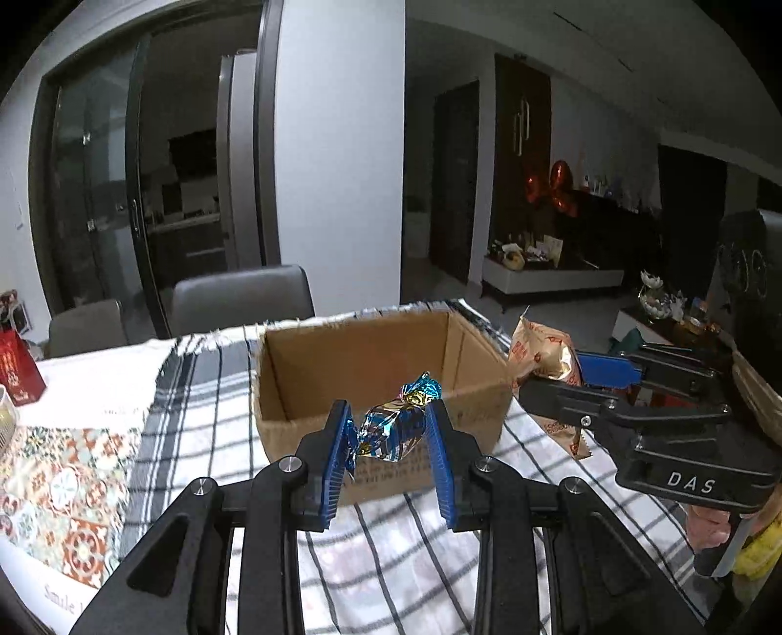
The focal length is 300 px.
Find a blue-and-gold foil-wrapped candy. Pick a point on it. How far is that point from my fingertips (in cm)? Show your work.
Where the fingertips would meet: pixel (386, 410), depth ≈ 13.1 cm
Blue-and-gold foil-wrapped candy: pixel (392, 428), depth ≈ 10.8 cm
Forward = object depth - fingertip depth = 10.8 - 13.1 = -2.3 cm
Right of the fingertips ≈ 0.2 cm
Down from the fingertips ≈ 0.1 cm
Total distance = √(forward² + right² + down²) = √((-2.3)² + 0.2² + 0.1²) = 2.3 cm
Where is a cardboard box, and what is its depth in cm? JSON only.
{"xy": [359, 360], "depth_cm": 37.1}
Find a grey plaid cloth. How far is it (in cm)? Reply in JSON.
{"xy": [386, 567], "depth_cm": 22.8}
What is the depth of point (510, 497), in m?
0.06
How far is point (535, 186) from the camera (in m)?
2.18
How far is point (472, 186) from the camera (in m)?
2.56
